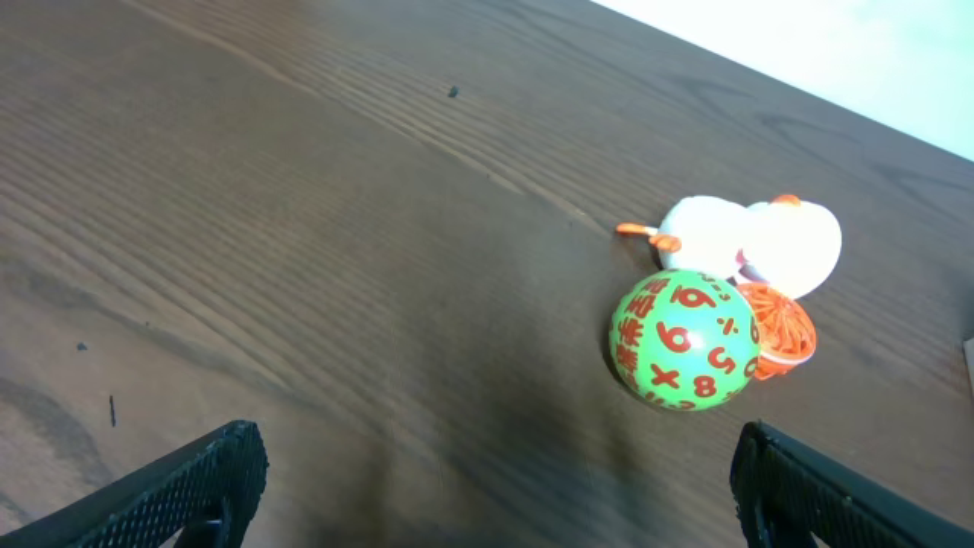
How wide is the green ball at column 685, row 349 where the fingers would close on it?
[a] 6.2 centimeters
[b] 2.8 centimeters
a
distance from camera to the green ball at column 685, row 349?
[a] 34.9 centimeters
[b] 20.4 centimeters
b
